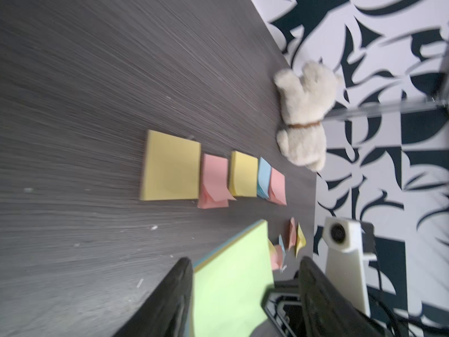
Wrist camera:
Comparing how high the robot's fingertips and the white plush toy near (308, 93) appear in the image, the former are lower.
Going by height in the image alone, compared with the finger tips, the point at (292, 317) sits lower.
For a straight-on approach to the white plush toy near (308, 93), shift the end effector 0.156 m right and 0.024 m up.
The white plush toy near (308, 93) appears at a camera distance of 0.438 m.
